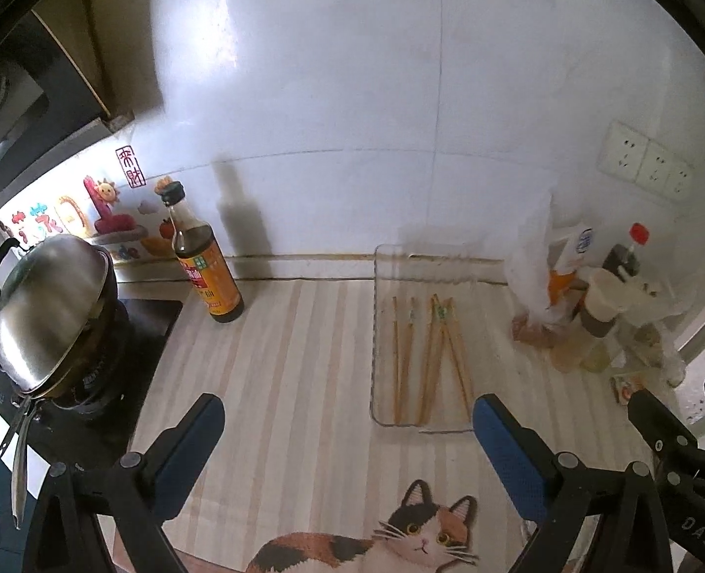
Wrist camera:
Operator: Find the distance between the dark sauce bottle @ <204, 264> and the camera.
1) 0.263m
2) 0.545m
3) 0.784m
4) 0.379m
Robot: 4
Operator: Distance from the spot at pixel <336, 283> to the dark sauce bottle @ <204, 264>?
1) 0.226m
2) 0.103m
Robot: 1
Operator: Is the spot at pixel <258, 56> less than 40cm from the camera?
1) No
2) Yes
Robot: 2
